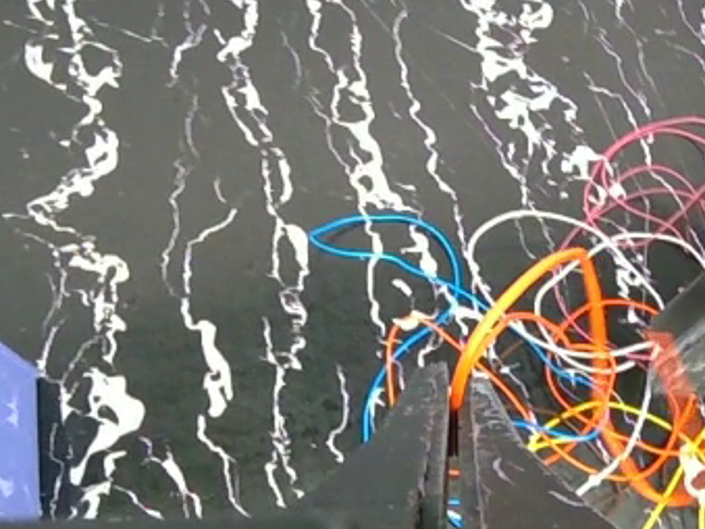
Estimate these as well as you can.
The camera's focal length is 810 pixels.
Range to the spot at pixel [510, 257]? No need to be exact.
469 millimetres
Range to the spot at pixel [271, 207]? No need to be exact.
481 millimetres
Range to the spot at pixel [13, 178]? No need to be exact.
488 millimetres
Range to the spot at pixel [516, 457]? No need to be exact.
99 millimetres
